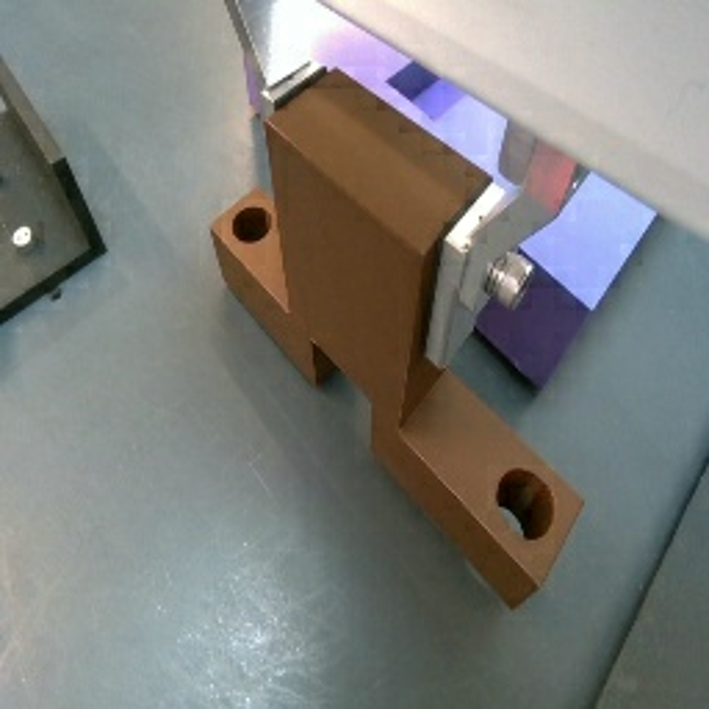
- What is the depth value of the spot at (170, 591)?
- 17.0 centimeters.
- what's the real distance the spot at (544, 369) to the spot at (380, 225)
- 12.5 centimeters.
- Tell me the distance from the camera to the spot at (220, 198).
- 26.0 centimeters.
